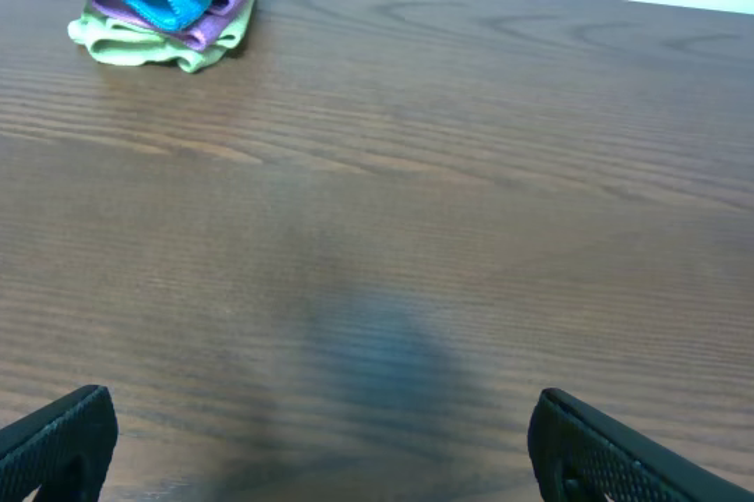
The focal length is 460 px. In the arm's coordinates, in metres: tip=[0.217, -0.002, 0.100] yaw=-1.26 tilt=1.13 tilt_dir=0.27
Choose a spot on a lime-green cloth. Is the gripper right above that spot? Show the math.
Lime-green cloth: at (122, 43)
Where the gripper would land: below the picture
Offset right in the picture ≈ -0.144 m
Offset up in the picture ≈ 0.309 m
Picture right, in the arm's axes = (cos(yaw), sin(yaw)) = (cos(-1.26), sin(-1.26)) = (0.306, -0.952)
Picture up, in the arm's axes = (-sin(yaw), cos(yaw)) = (0.952, 0.306)
Move = offset right * picture right + offset up * picture up = -0.144 * (0.306, -0.952) + 0.309 * (0.952, 0.306) = (0.250, 0.232) m
Target = tip + move = (0.217, -0.002) + (0.250, 0.232) = (0.467, 0.230) m
Length of the move = sqrt(0.250^2 + 0.232^2) = 0.341 m
Lined up (within 0.02 m)? 0.341 >= 0.02, so no
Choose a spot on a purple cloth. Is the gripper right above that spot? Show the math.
Purple cloth: at (198, 35)
Where the gripper would land: below the picture
Offset right in the picture ≈ -0.083 m
Offset up in the picture ≈ 0.302 m
Picture right, in the arm's axes = (cos(yaw), sin(yaw)) = (cos(-1.26), sin(-1.26)) = (0.306, -0.952)
Picture up, in the arm's axes = (-sin(yaw), cos(yaw)) = (0.952, 0.306)
Move = offset right * picture right + offset up * picture up = -0.083 * (0.306, -0.952) + 0.302 * (0.952, 0.306) = (0.262, 0.171) m
Target = tip + move = (0.217, -0.002) + (0.262, 0.171) = (0.479, 0.169) m
Length of the move = sqrt(0.262^2 + 0.171^2) = 0.313 m
Lined up (within 0.02 m)? 0.313 >= 0.02, so no
